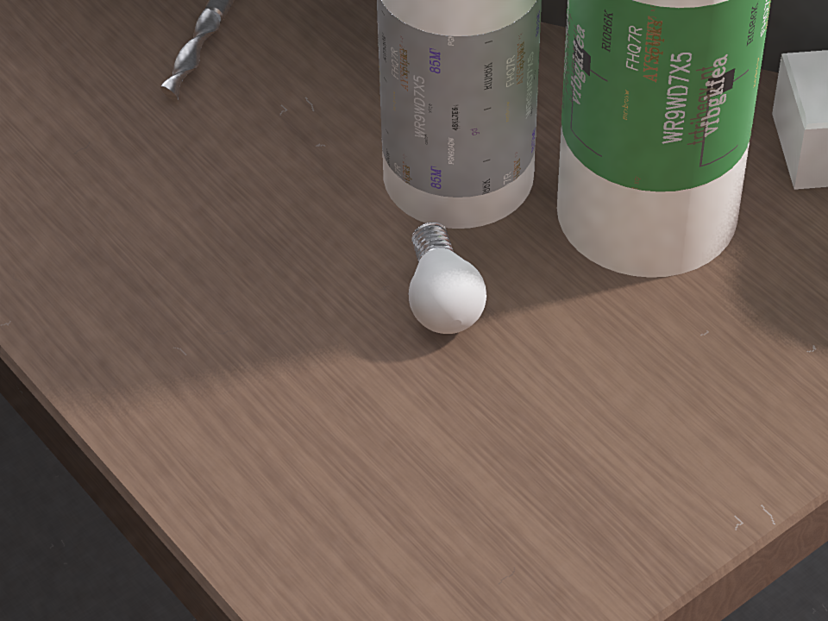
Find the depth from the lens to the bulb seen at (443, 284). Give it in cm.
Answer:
The distance between the lens and the bulb seen at (443, 284) is 65.6 cm.
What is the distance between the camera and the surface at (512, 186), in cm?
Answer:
The camera depth at the surface at (512, 186) is 69.8 cm.
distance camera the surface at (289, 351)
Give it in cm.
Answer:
Relative to the camera, the surface at (289, 351) sits at a depth of 66.9 cm.
